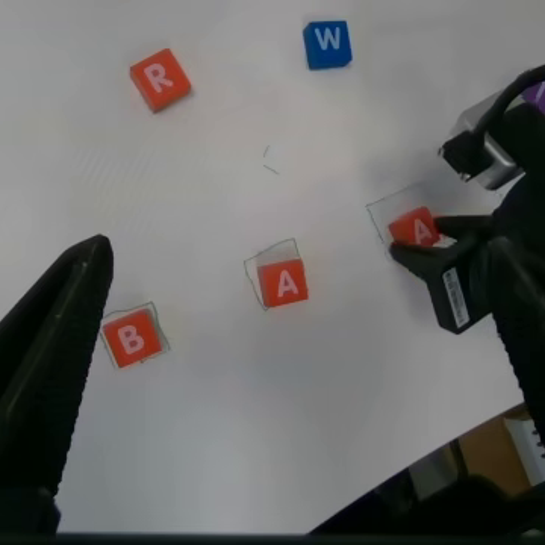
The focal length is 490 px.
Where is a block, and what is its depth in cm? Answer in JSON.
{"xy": [161, 80], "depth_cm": 32.0}
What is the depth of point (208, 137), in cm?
34.5
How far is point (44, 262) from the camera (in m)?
0.316
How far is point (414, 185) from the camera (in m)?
0.390
